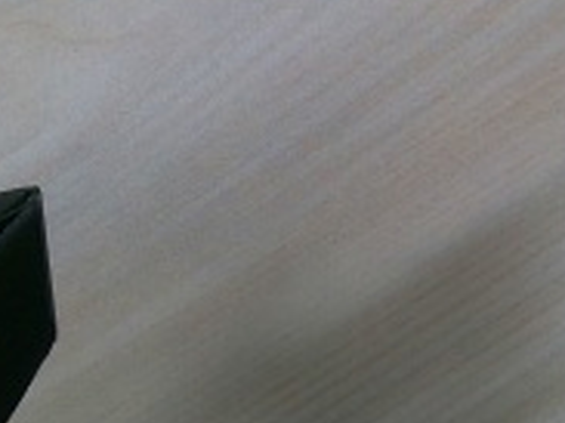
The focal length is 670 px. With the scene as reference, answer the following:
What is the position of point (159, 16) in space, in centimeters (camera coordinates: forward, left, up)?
(14.4, 2.7, 4.2)

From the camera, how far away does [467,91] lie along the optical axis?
137 millimetres

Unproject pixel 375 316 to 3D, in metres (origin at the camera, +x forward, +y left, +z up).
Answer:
(0.134, -0.019, -0.021)

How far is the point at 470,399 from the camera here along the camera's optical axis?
0.13 meters

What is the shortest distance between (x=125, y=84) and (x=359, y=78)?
0.164ft

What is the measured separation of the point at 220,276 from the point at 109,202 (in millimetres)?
28

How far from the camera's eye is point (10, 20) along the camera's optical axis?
0.483ft

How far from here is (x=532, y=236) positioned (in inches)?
5.22

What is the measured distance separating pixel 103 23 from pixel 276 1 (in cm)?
3.8

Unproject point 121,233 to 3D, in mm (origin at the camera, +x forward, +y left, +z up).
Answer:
(140, 33, -4)

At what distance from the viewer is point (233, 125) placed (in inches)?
5.53

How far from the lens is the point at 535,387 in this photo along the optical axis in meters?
0.13

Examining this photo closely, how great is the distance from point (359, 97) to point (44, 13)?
0.234 ft

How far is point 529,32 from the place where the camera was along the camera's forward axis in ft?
0.45

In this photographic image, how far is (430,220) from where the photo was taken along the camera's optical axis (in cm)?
13.5

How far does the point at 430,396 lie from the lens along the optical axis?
0.432 feet

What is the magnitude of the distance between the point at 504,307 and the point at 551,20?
61 mm

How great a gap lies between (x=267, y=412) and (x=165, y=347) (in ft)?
0.08
